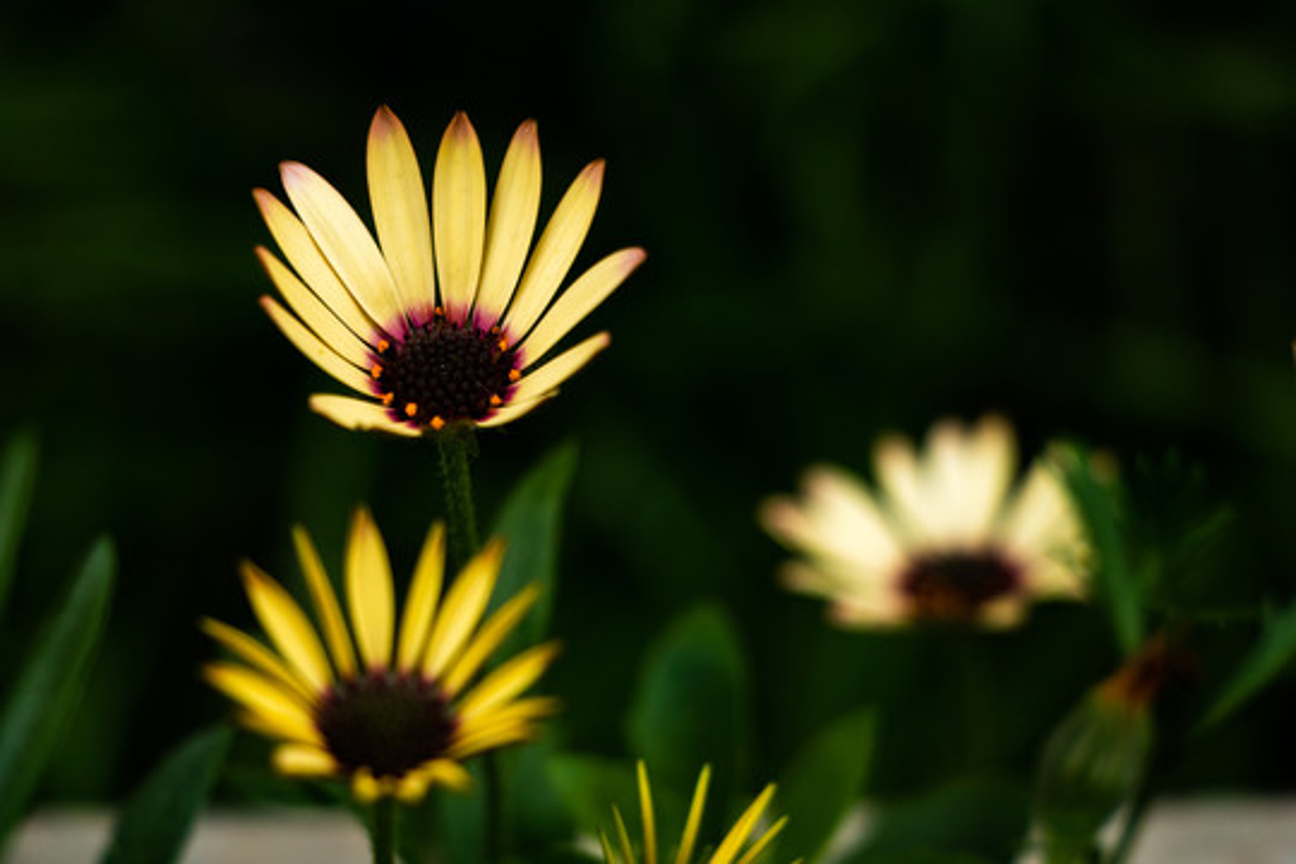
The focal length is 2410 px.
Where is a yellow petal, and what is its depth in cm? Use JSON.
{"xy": [402, 210], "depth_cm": 30.3}
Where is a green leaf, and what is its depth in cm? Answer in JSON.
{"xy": [534, 541], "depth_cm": 34.2}
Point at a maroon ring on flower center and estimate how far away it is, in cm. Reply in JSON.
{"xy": [445, 370], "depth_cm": 30.1}
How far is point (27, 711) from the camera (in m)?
0.334
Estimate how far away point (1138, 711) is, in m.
0.329
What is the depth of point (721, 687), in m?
0.357
